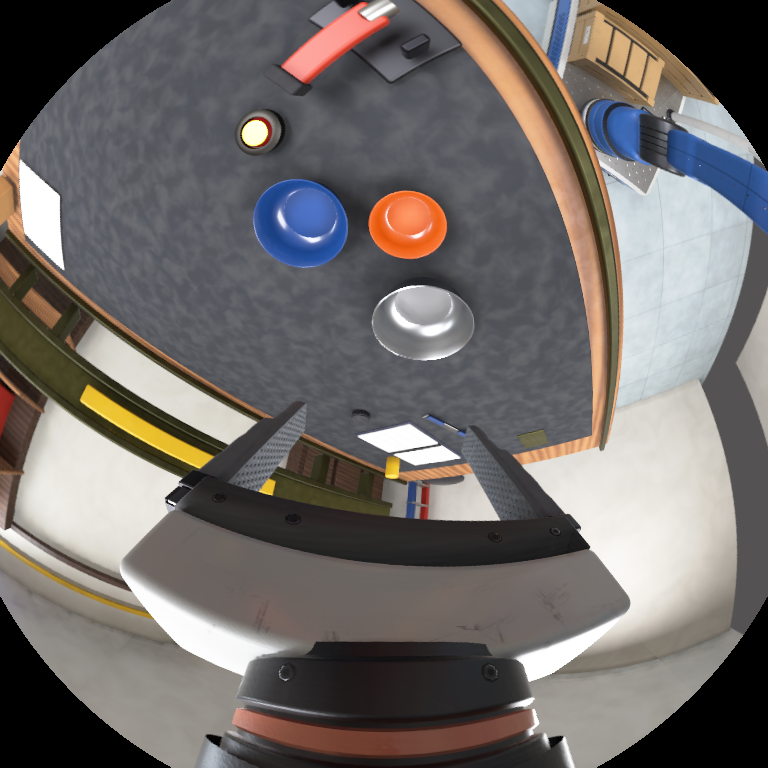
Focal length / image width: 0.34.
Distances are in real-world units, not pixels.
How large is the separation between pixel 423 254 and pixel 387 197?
0.107 metres

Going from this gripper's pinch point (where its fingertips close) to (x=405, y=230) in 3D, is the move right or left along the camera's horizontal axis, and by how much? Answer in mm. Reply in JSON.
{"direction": "right", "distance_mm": 34}

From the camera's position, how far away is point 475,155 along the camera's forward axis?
0.262 m

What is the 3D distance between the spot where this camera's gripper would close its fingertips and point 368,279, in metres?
0.367

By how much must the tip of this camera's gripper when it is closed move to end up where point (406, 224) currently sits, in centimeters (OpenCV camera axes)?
(3.5, -29.3, 16.8)

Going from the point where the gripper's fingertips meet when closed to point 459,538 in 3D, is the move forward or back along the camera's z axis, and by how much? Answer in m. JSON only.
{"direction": "back", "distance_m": 0.141}

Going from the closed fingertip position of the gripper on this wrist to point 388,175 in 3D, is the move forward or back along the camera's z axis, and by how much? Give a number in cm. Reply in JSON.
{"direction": "forward", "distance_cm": 10.5}

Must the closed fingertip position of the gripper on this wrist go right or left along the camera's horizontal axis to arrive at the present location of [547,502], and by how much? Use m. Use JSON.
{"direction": "right", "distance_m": 0.075}

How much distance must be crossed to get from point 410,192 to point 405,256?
105 mm

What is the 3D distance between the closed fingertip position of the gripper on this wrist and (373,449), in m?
1.126

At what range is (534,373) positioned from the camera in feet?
2.159

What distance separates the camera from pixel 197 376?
903 mm

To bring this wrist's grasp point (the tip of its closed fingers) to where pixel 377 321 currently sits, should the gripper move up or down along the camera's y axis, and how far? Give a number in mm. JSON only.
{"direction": "up", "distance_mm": 156}

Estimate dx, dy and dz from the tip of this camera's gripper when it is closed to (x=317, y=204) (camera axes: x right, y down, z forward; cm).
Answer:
(-11.0, -32.6, 14.6)

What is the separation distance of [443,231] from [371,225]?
0.352 ft

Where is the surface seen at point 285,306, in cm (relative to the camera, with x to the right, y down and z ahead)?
(-22.6, -17.7, 56.0)

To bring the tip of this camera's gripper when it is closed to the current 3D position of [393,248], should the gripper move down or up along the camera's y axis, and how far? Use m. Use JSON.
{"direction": "up", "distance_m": 0.252}

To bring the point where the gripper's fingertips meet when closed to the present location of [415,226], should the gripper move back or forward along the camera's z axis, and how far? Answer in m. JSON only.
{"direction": "forward", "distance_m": 0.169}

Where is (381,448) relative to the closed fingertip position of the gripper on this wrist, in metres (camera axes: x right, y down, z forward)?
(-0.014, 0.271, 1.025)

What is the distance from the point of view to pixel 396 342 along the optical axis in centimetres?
55.1
